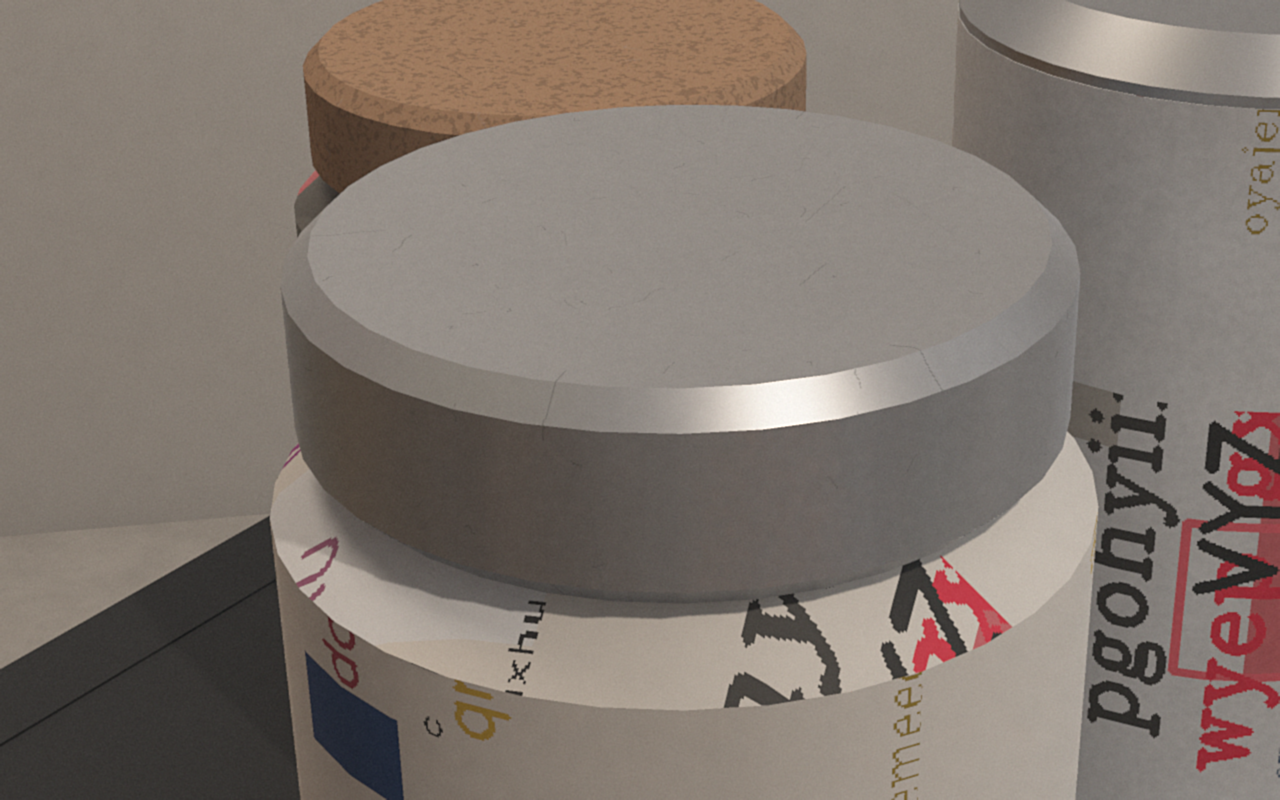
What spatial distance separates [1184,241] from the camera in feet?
0.614

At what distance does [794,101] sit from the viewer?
0.873 feet

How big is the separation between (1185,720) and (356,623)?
0.302 feet

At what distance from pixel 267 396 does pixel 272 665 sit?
233.8 cm

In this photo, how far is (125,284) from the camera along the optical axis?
256.6 centimetres

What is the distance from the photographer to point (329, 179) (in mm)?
266

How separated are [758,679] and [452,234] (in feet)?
0.128

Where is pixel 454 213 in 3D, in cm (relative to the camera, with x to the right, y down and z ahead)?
(-1.3, -1.3, 16.0)

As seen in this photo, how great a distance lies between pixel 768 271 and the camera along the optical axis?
0.149m

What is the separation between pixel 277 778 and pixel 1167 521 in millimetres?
162

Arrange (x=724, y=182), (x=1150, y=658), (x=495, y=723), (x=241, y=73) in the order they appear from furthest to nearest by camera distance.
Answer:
(x=241, y=73), (x=1150, y=658), (x=724, y=182), (x=495, y=723)

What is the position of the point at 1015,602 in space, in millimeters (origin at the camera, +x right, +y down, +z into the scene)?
(25, 13, 147)

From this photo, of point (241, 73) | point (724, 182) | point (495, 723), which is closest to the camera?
point (495, 723)

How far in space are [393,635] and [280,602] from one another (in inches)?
0.78

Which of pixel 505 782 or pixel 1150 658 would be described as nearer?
pixel 505 782

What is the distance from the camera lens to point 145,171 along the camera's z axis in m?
2.510

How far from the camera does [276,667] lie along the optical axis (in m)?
0.345

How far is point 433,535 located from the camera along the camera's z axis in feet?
0.465

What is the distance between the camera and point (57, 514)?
268.2cm

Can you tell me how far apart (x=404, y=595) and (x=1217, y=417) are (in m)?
0.081

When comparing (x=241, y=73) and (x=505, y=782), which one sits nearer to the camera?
(x=505, y=782)

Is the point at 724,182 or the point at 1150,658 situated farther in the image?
the point at 1150,658

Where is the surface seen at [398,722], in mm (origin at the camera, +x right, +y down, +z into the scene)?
(-16, 21, 147)
